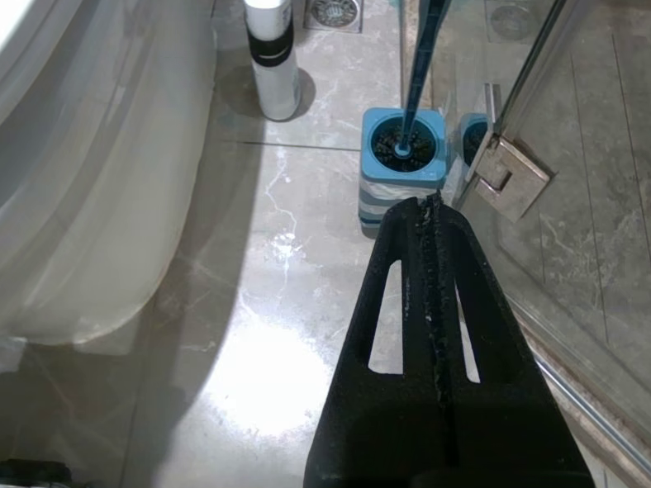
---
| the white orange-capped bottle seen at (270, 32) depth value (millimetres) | 678 |
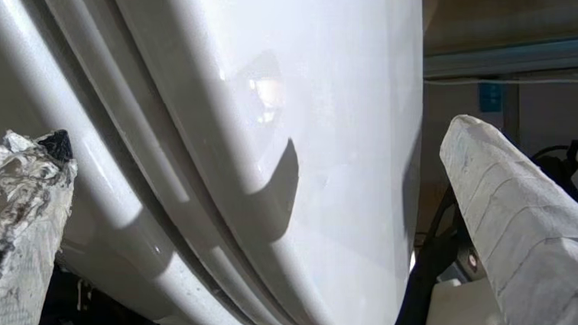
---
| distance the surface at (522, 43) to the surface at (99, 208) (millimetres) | 1253 |
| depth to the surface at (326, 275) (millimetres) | 215 |
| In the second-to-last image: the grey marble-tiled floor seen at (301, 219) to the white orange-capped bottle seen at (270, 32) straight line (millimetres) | 254 |
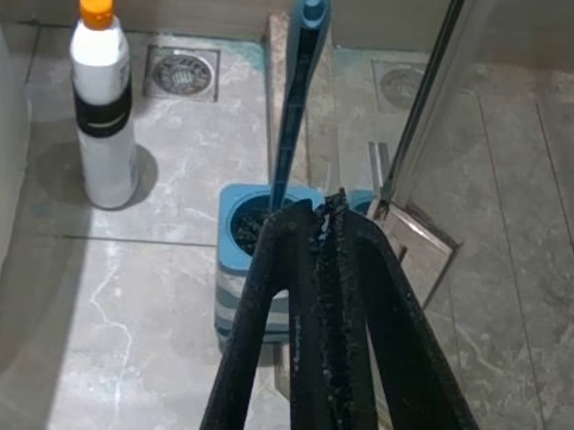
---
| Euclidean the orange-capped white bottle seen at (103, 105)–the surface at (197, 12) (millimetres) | 333 |
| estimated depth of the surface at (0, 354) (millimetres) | 783 |
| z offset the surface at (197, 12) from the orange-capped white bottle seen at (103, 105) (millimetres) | 282 |
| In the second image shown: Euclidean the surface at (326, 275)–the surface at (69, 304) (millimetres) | 323 |
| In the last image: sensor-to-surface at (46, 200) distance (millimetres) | 904 |
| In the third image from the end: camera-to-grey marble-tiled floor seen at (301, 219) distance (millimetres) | 777 |
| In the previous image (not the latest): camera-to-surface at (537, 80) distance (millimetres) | 1192 |
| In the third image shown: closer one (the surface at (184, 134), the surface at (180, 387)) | surface at (180, 387) |
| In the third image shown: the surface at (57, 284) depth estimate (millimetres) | 840 |
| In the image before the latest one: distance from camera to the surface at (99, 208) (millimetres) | 151 |
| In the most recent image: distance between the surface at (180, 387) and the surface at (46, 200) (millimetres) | 289 |
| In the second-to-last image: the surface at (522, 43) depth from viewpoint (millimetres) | 1220 |
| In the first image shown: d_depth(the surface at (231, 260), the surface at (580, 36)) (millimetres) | 429 |
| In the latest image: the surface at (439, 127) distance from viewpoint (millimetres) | 472 |
